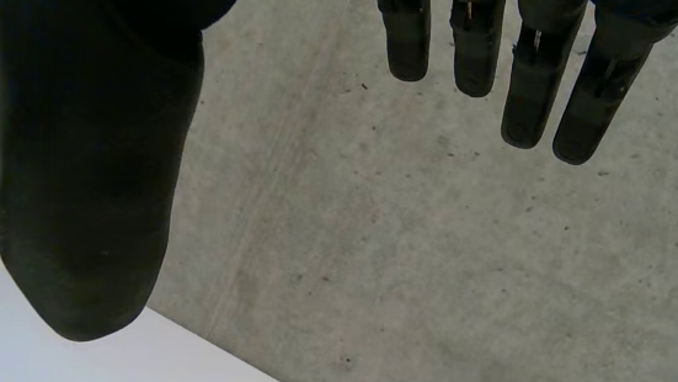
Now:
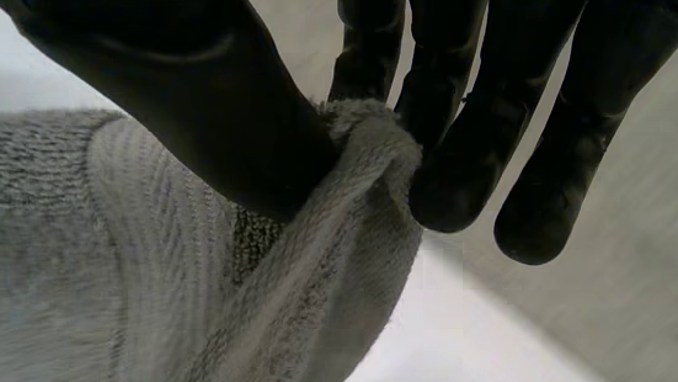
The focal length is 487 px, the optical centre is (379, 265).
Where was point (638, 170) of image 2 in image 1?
[429, 287]
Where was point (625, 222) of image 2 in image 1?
[428, 328]
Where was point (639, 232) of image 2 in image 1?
[439, 335]
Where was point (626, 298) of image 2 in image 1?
out of view
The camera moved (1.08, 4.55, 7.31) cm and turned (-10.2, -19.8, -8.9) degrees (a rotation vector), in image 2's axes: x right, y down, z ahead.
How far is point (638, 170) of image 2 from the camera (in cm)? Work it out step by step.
Match in image 1: (429, 287)
Lens distortion: small
Corrected for the turn = (429, 287) rotated by (10.2, 19.8, 8.9) degrees = (616, 220)
Disparity in y = 220 - 170 = 50 px
Pixels from centre = 220 - 265 = -45 px
Depth = (focal length · move down - pixels from centre · move ahead) / disparity = (487 · 4.55 - (-45) · 7.31) / 50 = (2215.85 - (-328.95)) / 50 = 2544.8 / 50 = 50.9 cm
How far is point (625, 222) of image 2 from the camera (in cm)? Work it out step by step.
Match in image 1: (428, 328)
Lens distortion: small
Corrected for the turn = (428, 328) rotated by (10.2, 19.8, 8.9) degrees = (605, 264)
Disparity in y = 264 - 222 = 42 px
Pixels from centre = 264 - 265 = -1 px
Depth = (focal length · move down - pixels from centre · move ahead) / disparity = (487 · 4.55 - (-1) · 7.31) / 42 = (2215.85 - (-7.31)) / 42 = 2223.16 / 42 = 52.9 cm
